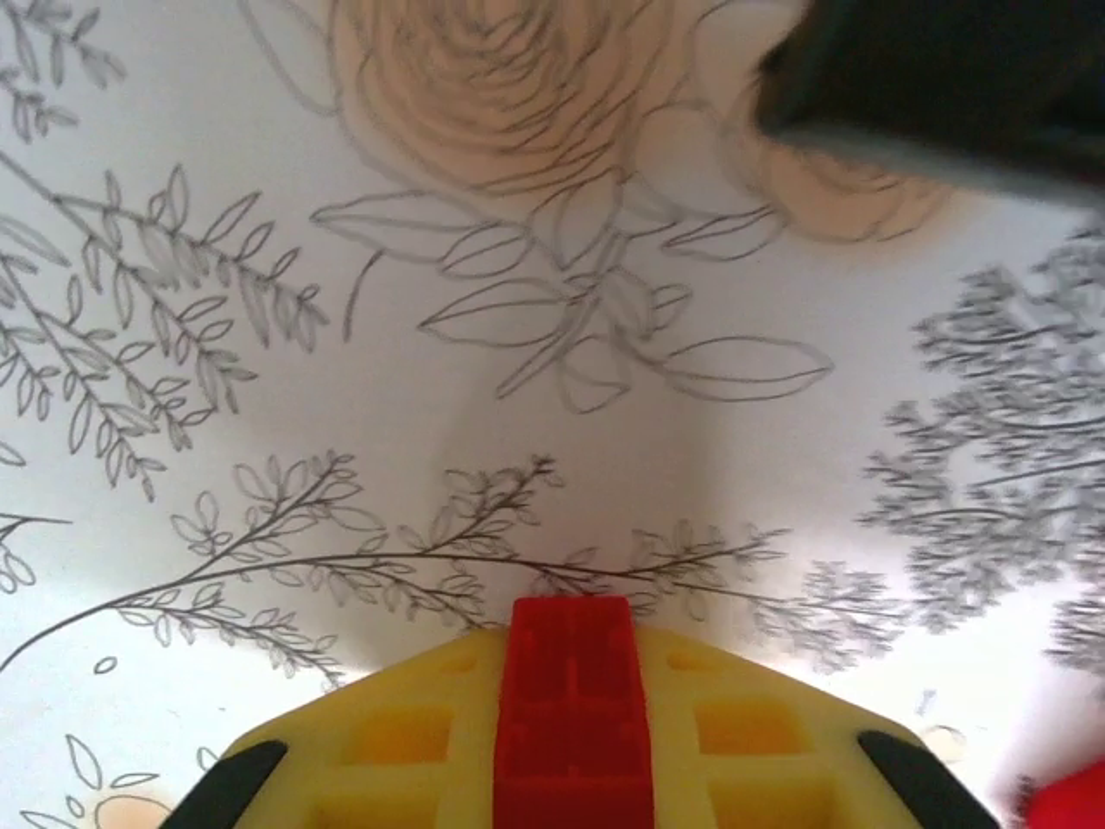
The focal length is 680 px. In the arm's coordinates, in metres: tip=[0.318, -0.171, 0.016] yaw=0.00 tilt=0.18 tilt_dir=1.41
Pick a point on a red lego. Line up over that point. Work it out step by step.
Red lego: pixel (574, 752)
Spot straight below the gripper: (570, 651)
Offset right in the image ≈ -0.001 m
Offset up in the image ≈ 0.011 m, ignoring height (the point only appears below the landing spot because of the viewpoint)
Image right, in the arm's axes = (cos(yaw), sin(yaw)) = (cos(0.00), sin(0.00)) = (1.000, 0.000)
Image up, in the arm's axes = (-sin(yaw), cos(yaw)) = (0.000, 1.000)
Move = offset right × image right + offset up × image up = -0.001 × (1.000, 0.000) + 0.011 × (0.000, 1.000) = (-0.001, 0.011) m
Target = tip + move = (0.318, -0.171) + (-0.001, 0.011) = (0.317, -0.160) m
Distance to move = √((-0.001)² + 0.011²) = 0.011 m
Lined up to begin with (within 0.02 m)? 0.011 < 0.02, so yes
